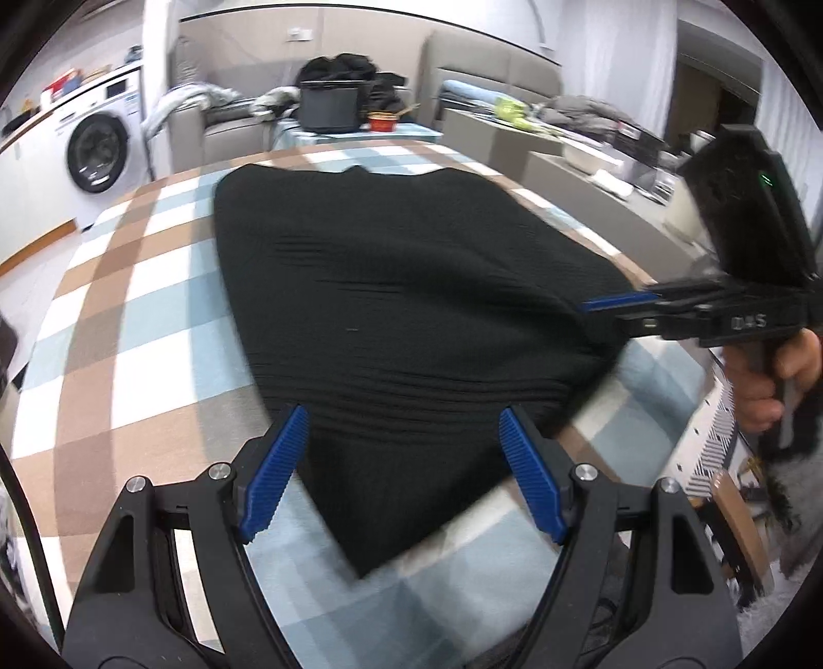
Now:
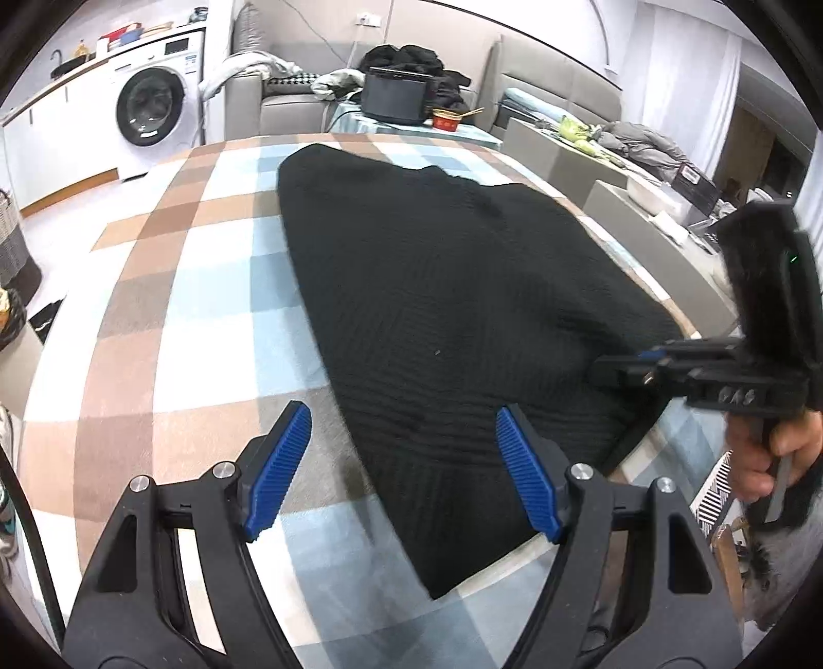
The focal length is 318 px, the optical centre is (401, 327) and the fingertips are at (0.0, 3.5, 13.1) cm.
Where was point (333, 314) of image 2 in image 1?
[264, 317]
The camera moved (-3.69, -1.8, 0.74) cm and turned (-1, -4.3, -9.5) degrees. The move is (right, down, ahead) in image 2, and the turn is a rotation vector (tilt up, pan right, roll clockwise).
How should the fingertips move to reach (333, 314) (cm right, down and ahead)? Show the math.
Match in image 1: (264, 317)
Lens distortion: too large to triangulate
Depth by eye ≈ 20.0 cm
Right of the camera = (x - centre x) · depth / focal length = (333 - 401) · 20.0 / 318 = -4.3 cm
Down from the camera = (y - centre y) · depth / focal length = (314 - 327) · 20.0 / 318 = -0.8 cm
Offset = (right, down, depth) - fingertips = (-4.3, -0.8, 20.0) - (0.0, 3.5, 13.1) = (-4.3, -4.3, 6.9) cm
If I closed now, would that point be between the fingertips? no
